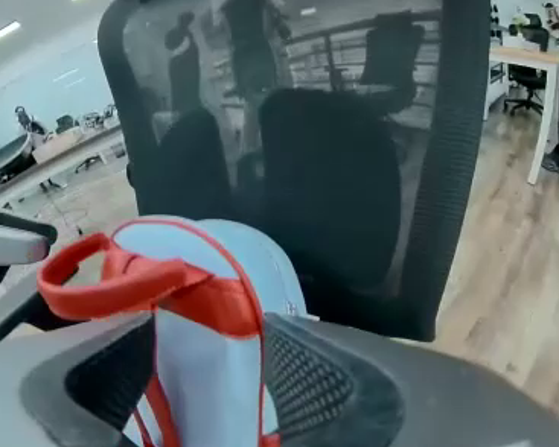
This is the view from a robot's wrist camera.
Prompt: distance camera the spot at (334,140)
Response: 21.7 cm

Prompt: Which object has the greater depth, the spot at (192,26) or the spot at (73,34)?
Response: the spot at (73,34)

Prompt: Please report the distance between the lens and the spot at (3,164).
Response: 49.5 cm

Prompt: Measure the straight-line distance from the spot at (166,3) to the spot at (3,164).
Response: 104.9 cm

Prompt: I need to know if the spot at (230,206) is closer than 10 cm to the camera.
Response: no

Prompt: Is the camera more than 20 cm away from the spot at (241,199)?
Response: yes

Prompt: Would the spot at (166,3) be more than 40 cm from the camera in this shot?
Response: no

